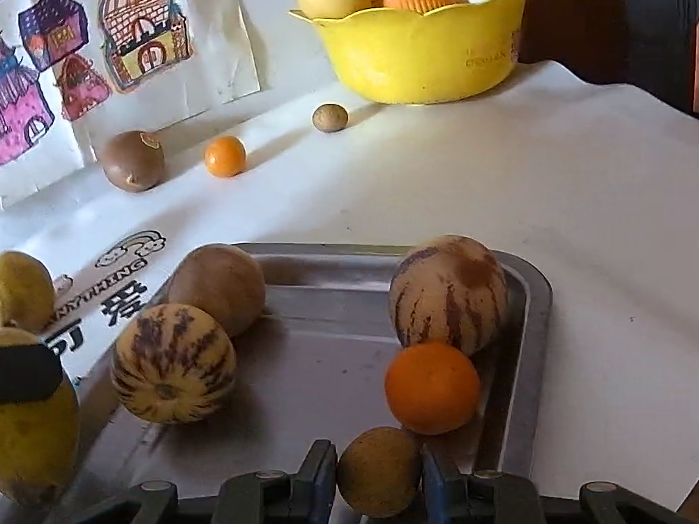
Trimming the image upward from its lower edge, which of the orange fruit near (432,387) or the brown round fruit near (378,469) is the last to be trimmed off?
The orange fruit
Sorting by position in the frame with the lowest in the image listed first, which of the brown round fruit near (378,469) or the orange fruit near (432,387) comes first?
The brown round fruit
